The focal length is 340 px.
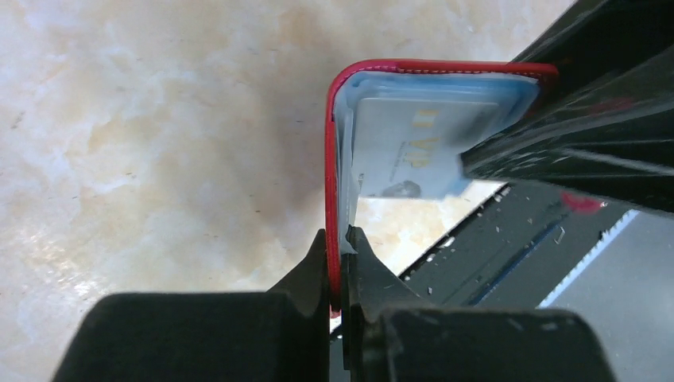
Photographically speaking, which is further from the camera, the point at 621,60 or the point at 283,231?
the point at 283,231

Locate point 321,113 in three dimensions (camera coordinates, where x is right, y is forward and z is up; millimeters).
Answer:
(-13, 211, 48)

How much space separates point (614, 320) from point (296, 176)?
38.6 centimetres

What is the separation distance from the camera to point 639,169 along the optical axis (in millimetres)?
114

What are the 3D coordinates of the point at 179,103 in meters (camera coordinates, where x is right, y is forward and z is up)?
(-0.086, 0.180, 0.046)

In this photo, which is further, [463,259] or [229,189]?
[463,259]

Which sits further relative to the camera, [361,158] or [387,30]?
[387,30]

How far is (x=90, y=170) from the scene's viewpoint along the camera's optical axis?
169 mm

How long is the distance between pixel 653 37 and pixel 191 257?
0.22 meters

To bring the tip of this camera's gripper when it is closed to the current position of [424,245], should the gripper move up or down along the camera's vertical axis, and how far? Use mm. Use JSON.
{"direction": "down", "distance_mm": 21}

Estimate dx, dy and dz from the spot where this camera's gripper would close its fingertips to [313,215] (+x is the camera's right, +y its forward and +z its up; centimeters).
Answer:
(-1.8, 7.0, 0.4)

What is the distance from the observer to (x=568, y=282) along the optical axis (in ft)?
1.05

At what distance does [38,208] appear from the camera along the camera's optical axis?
0.16 m

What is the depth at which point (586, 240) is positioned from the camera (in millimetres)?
322

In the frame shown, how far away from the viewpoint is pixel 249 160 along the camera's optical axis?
0.652 feet

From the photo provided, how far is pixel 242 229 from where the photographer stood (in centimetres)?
20.3

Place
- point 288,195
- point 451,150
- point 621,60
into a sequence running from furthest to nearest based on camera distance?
point 288,195 → point 451,150 → point 621,60

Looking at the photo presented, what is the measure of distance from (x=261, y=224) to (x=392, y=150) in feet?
0.31

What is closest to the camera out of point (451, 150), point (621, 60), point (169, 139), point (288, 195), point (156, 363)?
point (156, 363)

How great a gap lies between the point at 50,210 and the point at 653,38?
25.9 cm

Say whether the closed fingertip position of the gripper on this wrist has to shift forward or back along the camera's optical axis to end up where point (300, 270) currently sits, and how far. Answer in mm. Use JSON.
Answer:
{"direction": "back", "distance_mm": 51}

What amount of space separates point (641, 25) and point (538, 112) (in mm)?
42

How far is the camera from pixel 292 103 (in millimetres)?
203

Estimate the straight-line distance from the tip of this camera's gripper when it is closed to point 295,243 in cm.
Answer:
7.5

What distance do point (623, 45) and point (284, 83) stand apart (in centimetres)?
15.5

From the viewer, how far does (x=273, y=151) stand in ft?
0.67

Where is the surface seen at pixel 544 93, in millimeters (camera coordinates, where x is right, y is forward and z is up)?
(79, 133, 38)
